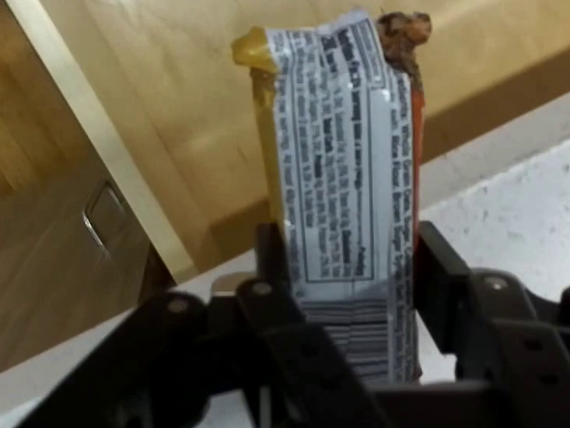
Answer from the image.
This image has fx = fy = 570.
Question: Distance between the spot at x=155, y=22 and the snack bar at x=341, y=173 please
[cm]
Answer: 21.3 cm

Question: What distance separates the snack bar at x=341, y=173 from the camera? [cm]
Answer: 14.4 cm

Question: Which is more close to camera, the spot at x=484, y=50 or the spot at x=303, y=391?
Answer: the spot at x=303, y=391

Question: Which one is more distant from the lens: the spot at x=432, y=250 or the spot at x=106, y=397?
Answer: the spot at x=432, y=250

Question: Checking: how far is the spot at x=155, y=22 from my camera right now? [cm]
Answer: 31.2 cm

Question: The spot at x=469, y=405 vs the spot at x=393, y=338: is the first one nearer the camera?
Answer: yep

